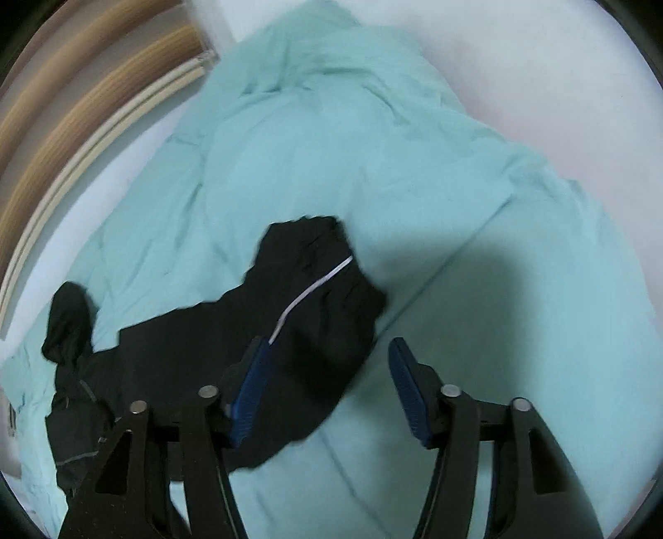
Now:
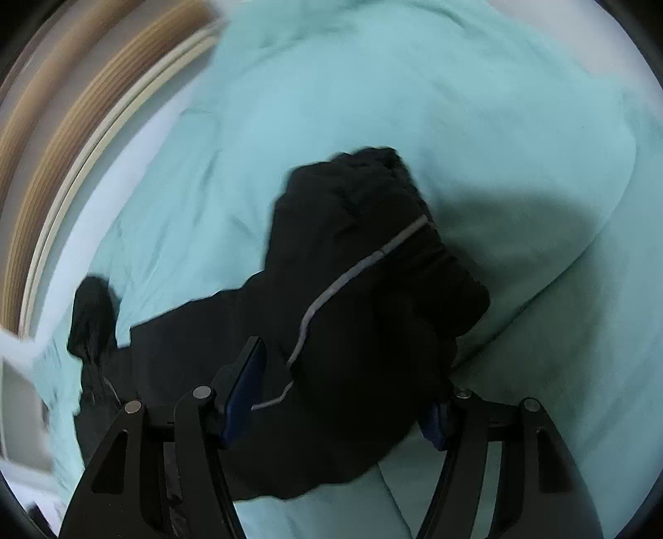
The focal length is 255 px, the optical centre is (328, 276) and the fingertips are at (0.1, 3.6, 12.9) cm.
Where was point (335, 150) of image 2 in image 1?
[299, 210]
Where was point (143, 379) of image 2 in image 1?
[129, 380]
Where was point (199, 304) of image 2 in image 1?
[183, 312]
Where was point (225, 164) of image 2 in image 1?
[209, 198]
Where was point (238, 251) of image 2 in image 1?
[216, 270]
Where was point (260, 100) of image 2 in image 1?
[241, 149]
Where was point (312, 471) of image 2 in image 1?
[272, 443]
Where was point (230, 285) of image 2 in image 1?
[208, 298]
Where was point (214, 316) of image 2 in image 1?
[195, 323]
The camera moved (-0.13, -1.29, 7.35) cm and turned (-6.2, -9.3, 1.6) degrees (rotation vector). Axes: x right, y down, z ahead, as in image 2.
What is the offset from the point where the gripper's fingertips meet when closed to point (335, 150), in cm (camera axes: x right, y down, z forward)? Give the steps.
Match in image 1: (299, 210)
Lens distortion: too large to triangulate
Depth by eye ≈ 13.8 cm
Right of the camera ≈ 0.4 cm
Down from the camera ≈ -7.4 cm
Offset = (right, down, depth) − fingertips = (0.4, -7.4, 13.8) − (0.1, 3.6, 12.9) = (0.3, -11.0, 0.9) cm
Between the fingers? no
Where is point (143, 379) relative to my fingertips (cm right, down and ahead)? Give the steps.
Match in image 1: (129, 380)
Lens distortion: too large to triangulate
Depth by eye ≈ 22.8 cm
Right of the camera ≈ -22.3 cm
Down from the camera ≈ 12.4 cm
Offset = (right, down, depth) − fingertips = (-22.3, 12.4, 22.8) − (0.1, 3.6, 12.9) = (-22.4, 8.8, 9.9) cm
Between the fingers? no
